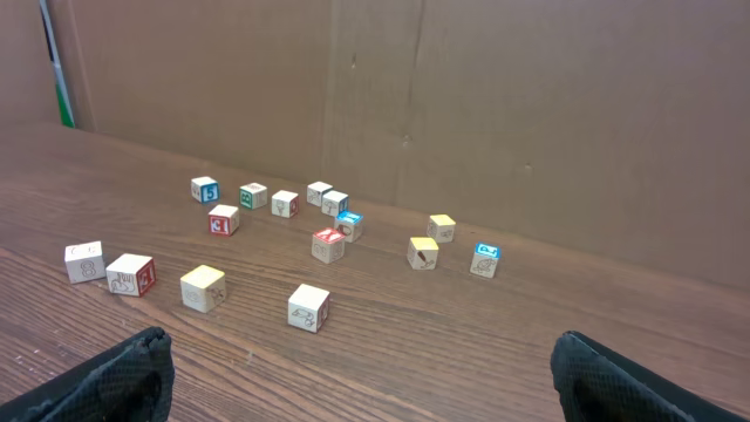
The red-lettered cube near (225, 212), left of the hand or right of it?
left
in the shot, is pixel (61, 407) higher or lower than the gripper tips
lower
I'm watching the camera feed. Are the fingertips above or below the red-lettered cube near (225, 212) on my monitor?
below
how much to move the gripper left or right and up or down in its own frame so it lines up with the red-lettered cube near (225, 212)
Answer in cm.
left: 19.5 centimetres, down: 14.0 centimetres
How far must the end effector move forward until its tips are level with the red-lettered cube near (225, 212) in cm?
37.9 centimetres
